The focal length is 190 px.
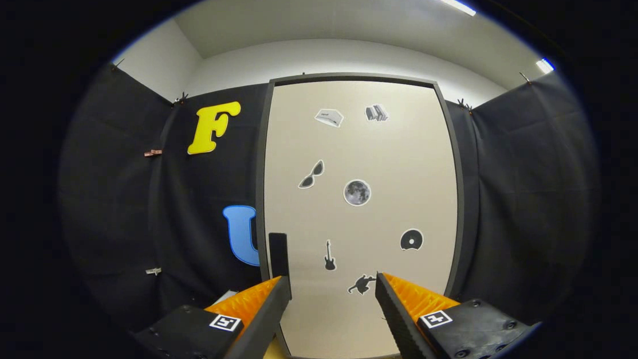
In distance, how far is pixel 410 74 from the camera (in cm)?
94.2

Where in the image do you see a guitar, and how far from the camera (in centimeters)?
(328, 257), 28.9 centimeters

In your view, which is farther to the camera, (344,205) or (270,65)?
(270,65)

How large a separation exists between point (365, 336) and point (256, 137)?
0.899 meters

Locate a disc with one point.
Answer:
(411, 240)

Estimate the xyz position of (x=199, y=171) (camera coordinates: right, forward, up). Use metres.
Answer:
(-0.569, 0.766, 0.057)

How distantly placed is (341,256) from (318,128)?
0.258m

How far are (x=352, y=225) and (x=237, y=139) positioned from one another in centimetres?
73.2

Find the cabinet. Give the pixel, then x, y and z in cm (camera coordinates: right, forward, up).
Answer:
(359,81), at (8.0, 33.8, 24.0)

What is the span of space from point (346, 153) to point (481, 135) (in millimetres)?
1092

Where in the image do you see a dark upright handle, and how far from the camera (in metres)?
[278, 254], 0.299 metres

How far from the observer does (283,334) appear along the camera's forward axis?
27.5cm

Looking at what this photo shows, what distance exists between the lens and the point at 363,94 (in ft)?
1.083

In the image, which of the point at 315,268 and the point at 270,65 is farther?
the point at 270,65

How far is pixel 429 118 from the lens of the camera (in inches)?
11.85

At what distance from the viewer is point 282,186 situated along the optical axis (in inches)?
12.54

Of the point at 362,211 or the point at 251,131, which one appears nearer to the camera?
the point at 362,211

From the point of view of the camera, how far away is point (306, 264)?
0.292 metres

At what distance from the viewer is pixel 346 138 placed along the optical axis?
0.318 m

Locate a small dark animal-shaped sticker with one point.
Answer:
(361, 284)

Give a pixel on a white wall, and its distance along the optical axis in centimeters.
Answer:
(338, 58), 95.5 centimeters

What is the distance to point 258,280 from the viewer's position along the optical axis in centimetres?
69.9

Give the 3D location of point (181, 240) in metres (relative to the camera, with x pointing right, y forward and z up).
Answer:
(-0.692, 0.701, -0.319)
